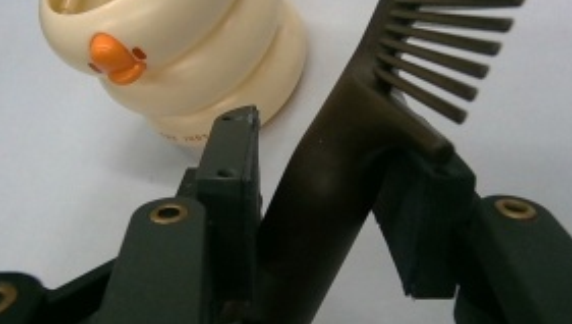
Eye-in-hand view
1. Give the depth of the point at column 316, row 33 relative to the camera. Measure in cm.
25.3
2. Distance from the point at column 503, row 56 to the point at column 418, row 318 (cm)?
12.1
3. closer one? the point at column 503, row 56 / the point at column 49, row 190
point at column 503, row 56
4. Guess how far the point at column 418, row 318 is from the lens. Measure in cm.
16.5
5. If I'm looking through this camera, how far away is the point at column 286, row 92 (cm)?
22.3
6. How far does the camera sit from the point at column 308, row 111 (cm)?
23.0
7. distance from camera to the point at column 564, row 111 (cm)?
17.5
